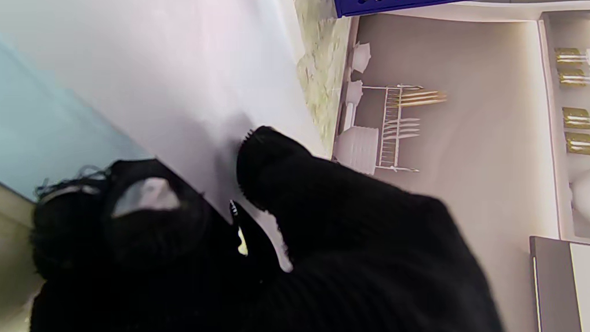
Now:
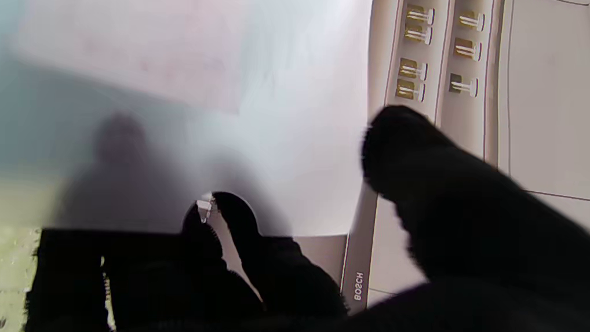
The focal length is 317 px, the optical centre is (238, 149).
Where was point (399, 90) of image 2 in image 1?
[574, 144]
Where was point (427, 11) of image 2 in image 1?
[585, 52]
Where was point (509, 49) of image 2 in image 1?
out of view
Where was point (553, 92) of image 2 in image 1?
out of view
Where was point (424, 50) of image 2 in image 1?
out of view
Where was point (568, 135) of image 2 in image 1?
out of view
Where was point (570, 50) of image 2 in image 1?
out of view
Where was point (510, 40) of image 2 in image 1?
out of view
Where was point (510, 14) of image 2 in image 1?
out of view
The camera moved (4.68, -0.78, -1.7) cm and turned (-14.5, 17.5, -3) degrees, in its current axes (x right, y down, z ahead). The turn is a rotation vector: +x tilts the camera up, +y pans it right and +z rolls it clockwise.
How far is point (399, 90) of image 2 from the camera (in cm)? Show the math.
Match in image 1: (574, 144)
Lens distortion: too large to triangulate
Depth ~ 66.2 cm
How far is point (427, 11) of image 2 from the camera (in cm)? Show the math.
Match in image 1: (585, 52)
Lens distortion: too large to triangulate
Depth ~ 73.0 cm
